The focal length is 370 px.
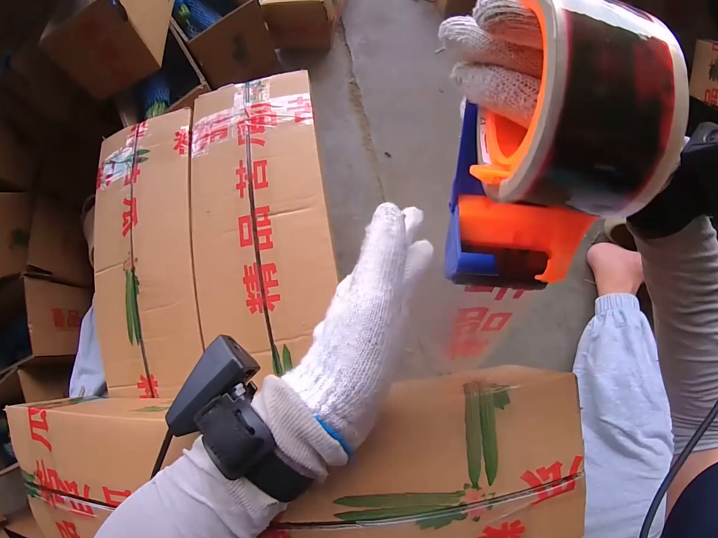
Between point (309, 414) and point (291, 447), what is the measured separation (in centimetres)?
2.0

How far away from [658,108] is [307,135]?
369mm

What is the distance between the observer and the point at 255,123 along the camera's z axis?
39.5 centimetres

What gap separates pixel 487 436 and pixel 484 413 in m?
0.02

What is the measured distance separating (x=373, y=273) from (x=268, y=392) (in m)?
0.08

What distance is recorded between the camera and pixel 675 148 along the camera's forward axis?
7.5 centimetres

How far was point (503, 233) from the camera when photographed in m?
0.17

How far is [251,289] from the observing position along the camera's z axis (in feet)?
1.19

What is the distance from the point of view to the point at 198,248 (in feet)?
1.22

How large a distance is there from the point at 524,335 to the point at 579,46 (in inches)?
24.04

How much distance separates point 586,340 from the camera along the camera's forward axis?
1.733 feet

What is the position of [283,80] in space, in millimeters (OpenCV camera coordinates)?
(-99, -233, 404)

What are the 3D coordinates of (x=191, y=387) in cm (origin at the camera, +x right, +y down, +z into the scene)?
(-10.4, 7.0, 19.9)

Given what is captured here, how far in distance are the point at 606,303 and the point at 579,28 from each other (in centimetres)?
60.3

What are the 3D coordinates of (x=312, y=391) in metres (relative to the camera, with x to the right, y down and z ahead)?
(-0.024, 0.060, 0.173)

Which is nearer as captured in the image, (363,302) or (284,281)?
(363,302)

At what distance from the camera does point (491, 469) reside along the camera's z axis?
0.677 feet

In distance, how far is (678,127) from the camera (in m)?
0.07

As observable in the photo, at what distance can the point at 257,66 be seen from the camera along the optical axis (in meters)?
0.64
